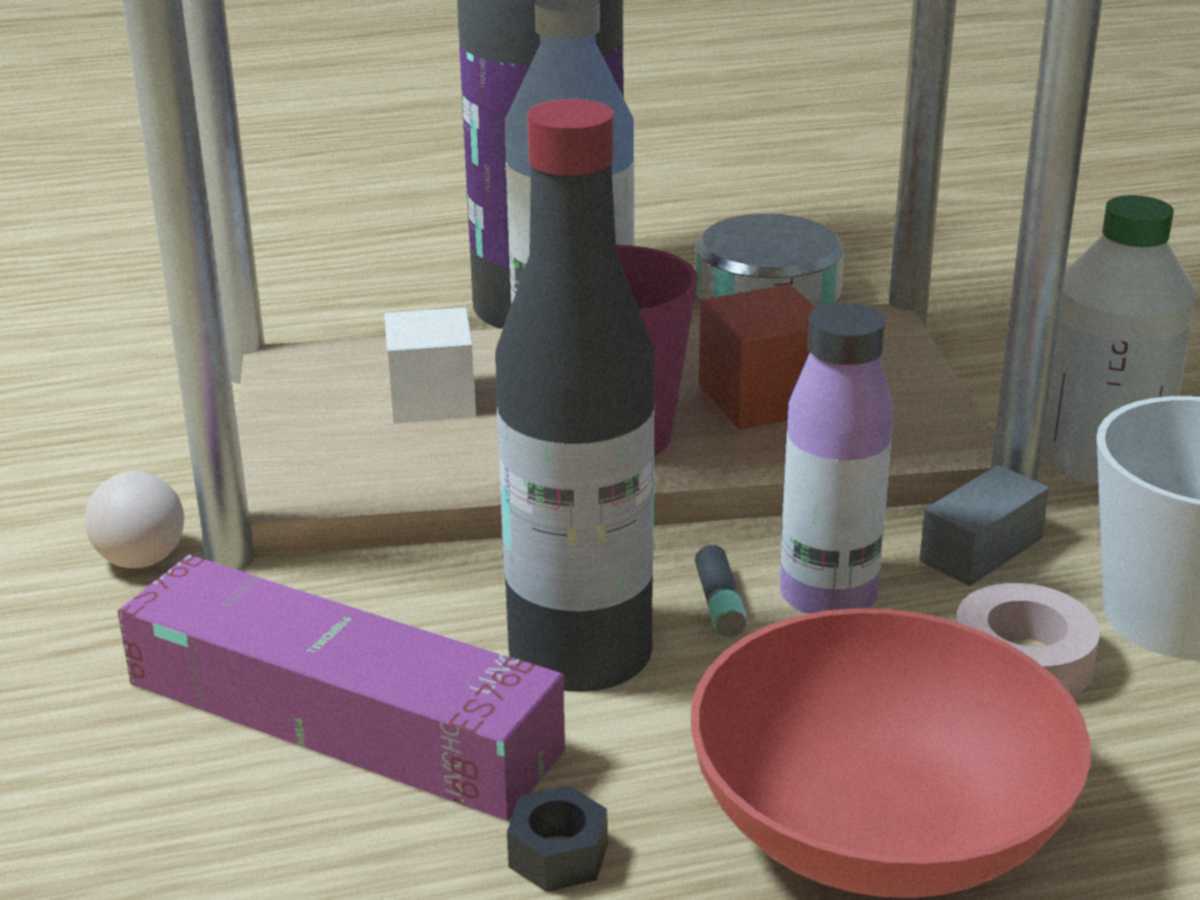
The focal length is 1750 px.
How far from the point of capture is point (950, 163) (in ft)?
3.93

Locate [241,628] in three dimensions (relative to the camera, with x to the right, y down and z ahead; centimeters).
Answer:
(-13.9, 6.9, 67.7)

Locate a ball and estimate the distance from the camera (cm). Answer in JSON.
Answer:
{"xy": [134, 519], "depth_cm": 75.6}

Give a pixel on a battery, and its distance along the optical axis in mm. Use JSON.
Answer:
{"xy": [720, 591], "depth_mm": 738}

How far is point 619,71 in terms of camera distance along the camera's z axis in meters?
0.93

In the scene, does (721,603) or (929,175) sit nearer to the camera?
(721,603)

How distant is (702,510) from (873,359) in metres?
0.14

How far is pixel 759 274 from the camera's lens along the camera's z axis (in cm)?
97.0

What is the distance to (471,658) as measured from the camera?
2.164ft

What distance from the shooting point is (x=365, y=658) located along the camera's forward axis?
2.166 feet

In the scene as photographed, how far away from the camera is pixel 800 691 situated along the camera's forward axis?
0.67 meters

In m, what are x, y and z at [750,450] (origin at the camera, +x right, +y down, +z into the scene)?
(0.071, 0.000, 0.832)

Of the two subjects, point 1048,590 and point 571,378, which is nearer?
point 571,378

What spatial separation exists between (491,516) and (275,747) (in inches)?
6.48

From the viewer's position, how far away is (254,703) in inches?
26.59

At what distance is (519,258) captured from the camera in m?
0.86

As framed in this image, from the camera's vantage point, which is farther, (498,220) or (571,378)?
(498,220)

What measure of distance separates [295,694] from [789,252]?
443 mm

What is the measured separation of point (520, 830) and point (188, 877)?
118 mm
